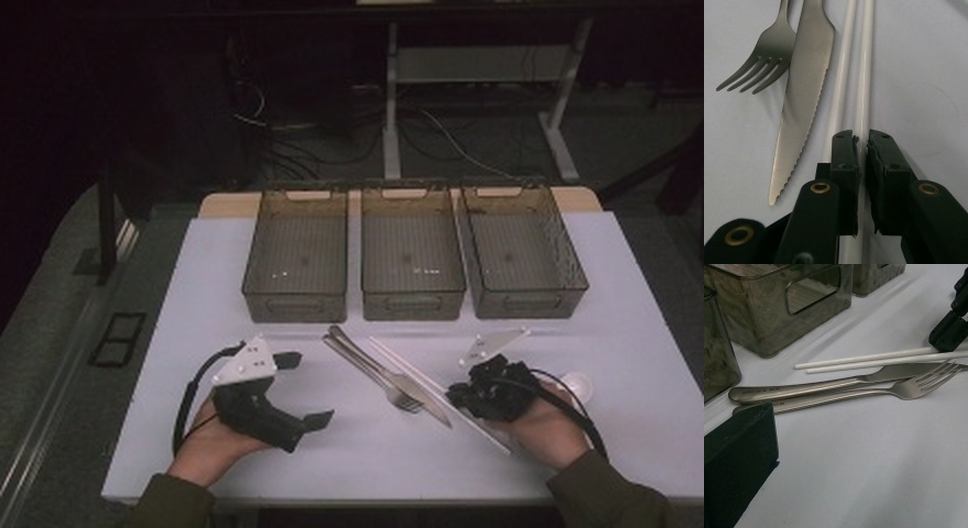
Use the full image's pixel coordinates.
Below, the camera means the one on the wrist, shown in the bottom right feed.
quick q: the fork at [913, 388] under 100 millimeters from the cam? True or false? false
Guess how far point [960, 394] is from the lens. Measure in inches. 8.3 inches
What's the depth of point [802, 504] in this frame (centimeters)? 14.8 centimeters
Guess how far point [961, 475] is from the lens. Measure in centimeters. 15.7 centimeters
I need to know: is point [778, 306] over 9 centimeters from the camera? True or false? true
